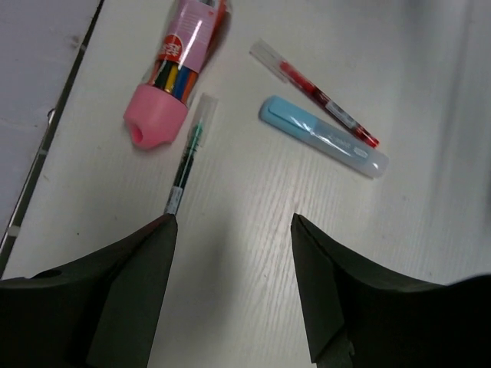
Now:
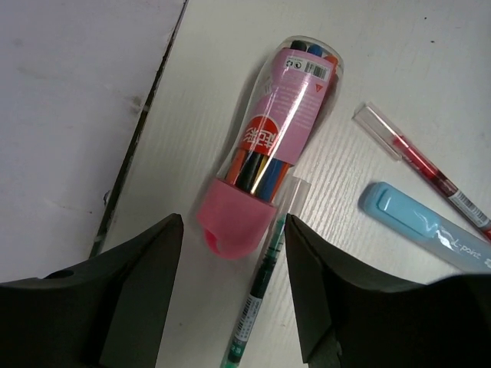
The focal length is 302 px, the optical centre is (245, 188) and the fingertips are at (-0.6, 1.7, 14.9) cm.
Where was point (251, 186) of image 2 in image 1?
[166, 86]
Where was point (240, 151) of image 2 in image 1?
[157, 62]
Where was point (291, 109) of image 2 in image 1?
[193, 29]
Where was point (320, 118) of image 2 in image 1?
[218, 42]
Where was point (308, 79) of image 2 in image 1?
[202, 7]
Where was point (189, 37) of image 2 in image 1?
out of view
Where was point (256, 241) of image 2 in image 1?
[173, 133]
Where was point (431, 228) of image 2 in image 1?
[312, 128]
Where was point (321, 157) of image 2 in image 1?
[226, 81]
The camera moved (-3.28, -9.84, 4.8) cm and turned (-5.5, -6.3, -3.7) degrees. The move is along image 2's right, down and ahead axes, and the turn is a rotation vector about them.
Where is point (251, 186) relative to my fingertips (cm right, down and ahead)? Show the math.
Match in image 1: (166, 86)
Lens distortion: small
Without the rotation = (166, 86) rotated by (5.5, 6.3, 3.7) degrees = (206, 51)
Disparity in y = 51 - 186 = -135 px
Pixels from centre = 51 - 188 = -137 px
Depth = (focal length × move down - pixels from centre × move ahead) / disparity = (302 × (-9.84) - (-137) × 4.8) / (-135) = (-2971.68 - (-657.6)) / (-135) = -2314.08 / (-135) = 17.1 cm
Right of the camera = (x - centre x) × depth / focal length = (251 - 245) × 17.1 / 302 = 0.3 cm
Down from the camera = (y - centre y) × depth / focal length = (186 - 188) × 17.1 / 302 = -0.1 cm
Offset = (right, down, depth) - fingertips = (0.3, -0.1, 17.1) - (-0.6, 1.7, 14.9) = (0.9, -1.8, 2.2) cm
Between the fingers? no
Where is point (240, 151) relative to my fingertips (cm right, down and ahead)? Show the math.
Match in image 1: (157, 62)
Lens distortion: small
Without the rotation = (157, 62) rotated by (5.5, 6.3, 3.7) degrees = (198, 26)
Disparity in y = 26 - 151 = -125 px
Pixels from centre = 26 - 188 = -162 px
Depth = (focal length × move down - pixels from centre × move ahead) / disparity = (302 × (-9.84) - (-162) × 4.8) / (-125) = (-2971.68 - (-777.6)) / (-125) = -2194.08 / (-125) = 17.6 cm
Right of the camera = (x - centre x) × depth / focal length = (240 - 245) × 17.6 / 302 = -0.3 cm
Down from the camera = (y - centre y) × depth / focal length = (151 - 188) × 17.6 / 302 = -2.2 cm
Offset = (right, down, depth) - fingertips = (-0.3, -2.2, 17.6) - (-0.6, 1.7, 14.9) = (0.3, -3.9, 2.7) cm
Between the fingers? no
